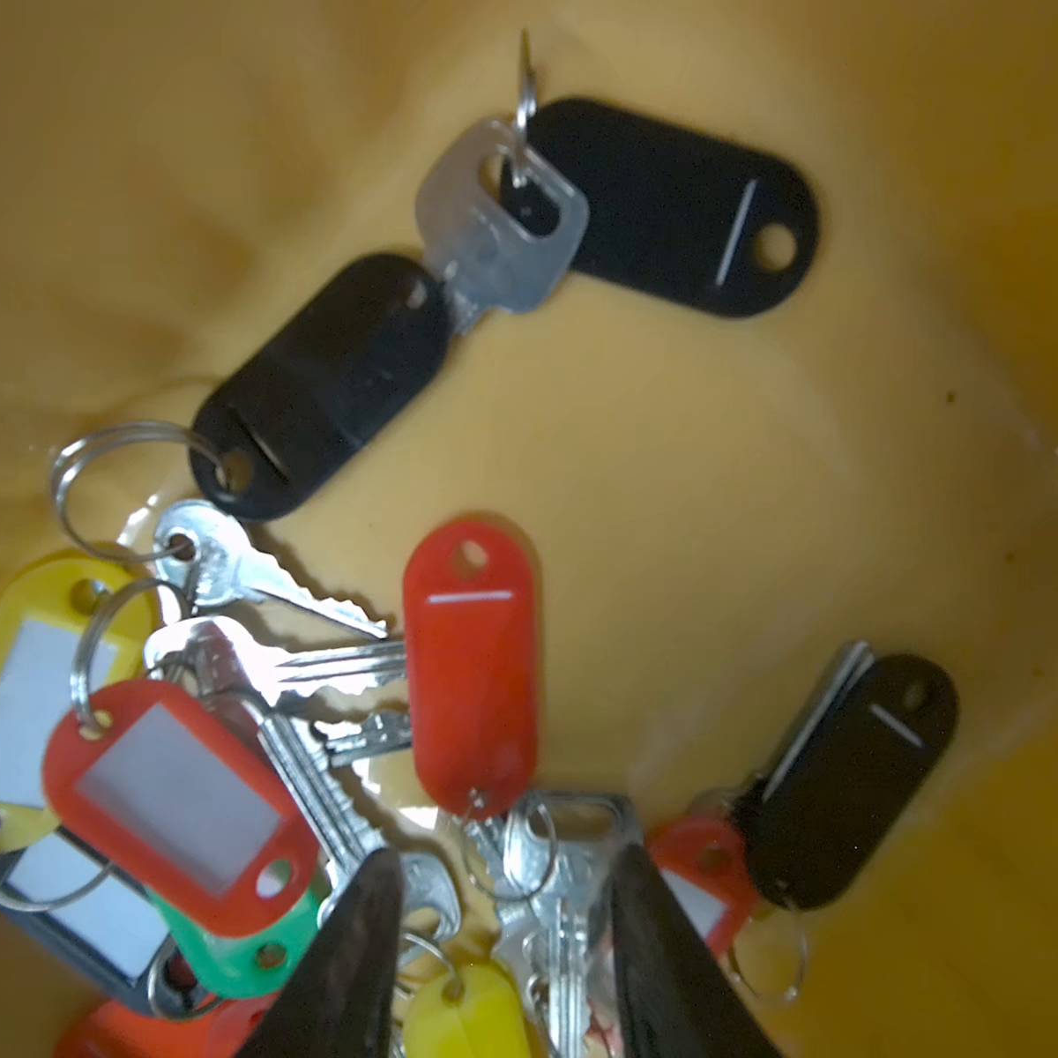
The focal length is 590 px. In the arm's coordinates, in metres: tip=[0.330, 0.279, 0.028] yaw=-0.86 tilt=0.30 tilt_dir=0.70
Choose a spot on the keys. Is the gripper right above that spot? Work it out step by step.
Keys: pixel (189, 786)
Where the gripper would land: (510, 817)
Offset right in the picture ≈ -0.051 m
Offset up in the picture ≈ 0.011 m
Picture right, in the arm's axes = (cos(yaw), sin(yaw)) = (cos(-0.86), sin(-0.86)) = (0.652, -0.758)
Picture up, in the arm's axes = (-sin(yaw), cos(yaw)) = (0.758, 0.652)
Move = offset right * picture right + offset up * picture up = -0.051 * (0.652, -0.758) + 0.011 * (0.758, 0.652) = (-0.025, 0.046) m
Goal = tip + move = (0.330, 0.279) + (-0.025, 0.046) = (0.305, 0.325) m
Length of the move = sqrt((-0.025)^2 + 0.046^2) = 0.052 m
Lined up (within 0.02 m)? 0.052 >= 0.02, so no
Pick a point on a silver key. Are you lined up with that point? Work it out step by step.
Silver key: pixel (559, 884)
Where the gripper would land: (510, 817)
Offset right in the picture ≈ 0.010 m
Offset up in the picture ≈ -0.013 m
Picture right, in the arm's axes = (cos(yaw), sin(yaw)) = (cos(-0.86), sin(-0.86)) = (0.652, -0.758)
Picture up, in the arm's axes = (-sin(yaw), cos(yaw)) = (0.758, 0.652)
Move = offset right * picture right + offset up * picture up = 0.010 * (0.652, -0.758) + (-0.013) * (0.758, 0.652) = (-0.003, -0.016) m
Goal = tip + move = (0.330, 0.279) + (-0.003, -0.016) = (0.327, 0.263) m
Length of the move = sqrt((-0.003)^2 + (-0.016)^2) = 0.016 m
Lined up (within 0.02 m)? 0.016 < 0.02, so yes
